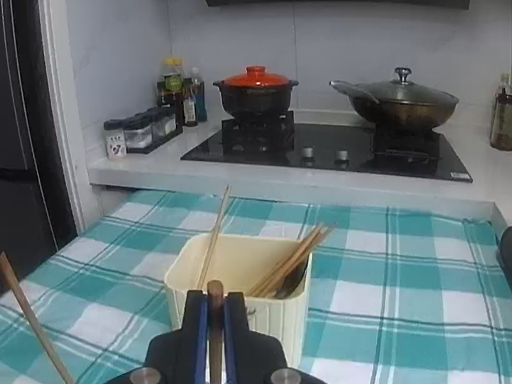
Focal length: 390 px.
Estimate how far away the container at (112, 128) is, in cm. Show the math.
Actual span ≈ 10.6 cm
Opposite edges: (113, 119), (115, 157)
Span in pixels = sqrt((115 - 113)^2 + (157 - 119)^2) = 38 px
Distance = focal length * actual span / span in pixels = 390 * 10.6 / 38 = 108.8 cm
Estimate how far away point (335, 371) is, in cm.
41.7
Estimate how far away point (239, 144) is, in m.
1.065
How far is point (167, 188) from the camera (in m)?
0.942
